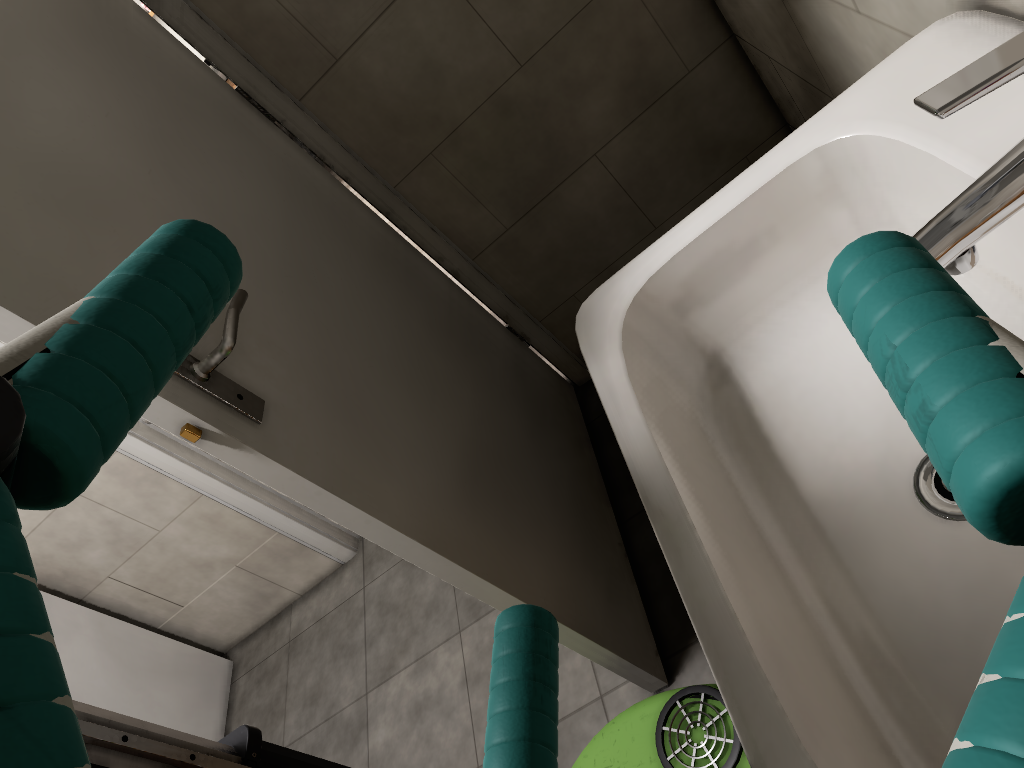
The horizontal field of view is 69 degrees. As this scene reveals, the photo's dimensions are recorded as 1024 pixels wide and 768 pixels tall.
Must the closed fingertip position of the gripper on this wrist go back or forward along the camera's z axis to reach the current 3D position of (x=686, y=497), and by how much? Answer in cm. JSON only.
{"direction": "forward", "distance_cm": 43.1}

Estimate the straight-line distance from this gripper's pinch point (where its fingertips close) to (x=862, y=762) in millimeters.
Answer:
439

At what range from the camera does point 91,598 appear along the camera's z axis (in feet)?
7.28

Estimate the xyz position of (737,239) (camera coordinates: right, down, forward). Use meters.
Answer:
(0.212, -0.136, 0.705)

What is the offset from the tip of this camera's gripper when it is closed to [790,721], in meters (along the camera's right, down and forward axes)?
(0.153, 0.184, 0.290)

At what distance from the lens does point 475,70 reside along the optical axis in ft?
4.82

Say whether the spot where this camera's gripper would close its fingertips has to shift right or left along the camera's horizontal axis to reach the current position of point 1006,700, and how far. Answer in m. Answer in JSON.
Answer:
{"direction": "right", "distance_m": 0.034}

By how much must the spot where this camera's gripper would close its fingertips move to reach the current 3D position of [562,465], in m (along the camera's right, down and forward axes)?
(0.106, 0.172, 1.492)

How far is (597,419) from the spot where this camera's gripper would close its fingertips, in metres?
1.80

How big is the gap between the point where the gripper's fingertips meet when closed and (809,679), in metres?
0.45

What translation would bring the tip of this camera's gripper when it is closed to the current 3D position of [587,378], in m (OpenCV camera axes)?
(0.200, -0.020, 1.887)

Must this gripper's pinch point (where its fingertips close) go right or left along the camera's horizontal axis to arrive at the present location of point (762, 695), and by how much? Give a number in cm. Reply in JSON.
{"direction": "right", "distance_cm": 14.2}

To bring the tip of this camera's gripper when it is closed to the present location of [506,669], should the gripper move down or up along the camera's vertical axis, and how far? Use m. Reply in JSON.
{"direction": "down", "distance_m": 0.052}

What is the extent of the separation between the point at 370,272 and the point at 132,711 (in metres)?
1.51

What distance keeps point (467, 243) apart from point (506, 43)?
0.43 meters

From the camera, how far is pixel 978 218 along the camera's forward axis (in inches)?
15.69

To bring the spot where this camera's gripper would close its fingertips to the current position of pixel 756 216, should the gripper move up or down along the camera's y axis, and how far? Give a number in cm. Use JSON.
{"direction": "up", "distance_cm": 16.0}

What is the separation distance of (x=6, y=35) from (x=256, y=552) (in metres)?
1.58

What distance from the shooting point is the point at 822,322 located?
0.71 m

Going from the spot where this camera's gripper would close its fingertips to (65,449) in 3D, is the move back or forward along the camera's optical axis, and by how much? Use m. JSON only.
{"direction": "back", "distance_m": 0.055}
